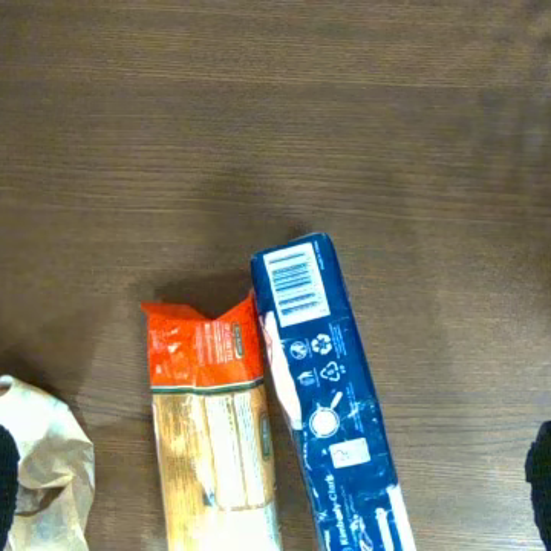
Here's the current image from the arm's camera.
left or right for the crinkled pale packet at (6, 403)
left
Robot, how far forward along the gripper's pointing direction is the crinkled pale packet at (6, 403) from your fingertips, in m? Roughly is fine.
0.19
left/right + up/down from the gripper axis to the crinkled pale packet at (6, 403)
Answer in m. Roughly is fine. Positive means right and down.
[-0.19, 0.15]
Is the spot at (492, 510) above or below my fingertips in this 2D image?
below
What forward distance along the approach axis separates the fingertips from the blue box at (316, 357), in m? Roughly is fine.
0.18
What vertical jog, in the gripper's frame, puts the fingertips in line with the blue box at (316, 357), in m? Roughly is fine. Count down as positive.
0.10
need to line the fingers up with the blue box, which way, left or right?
right
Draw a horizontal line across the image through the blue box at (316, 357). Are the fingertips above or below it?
below
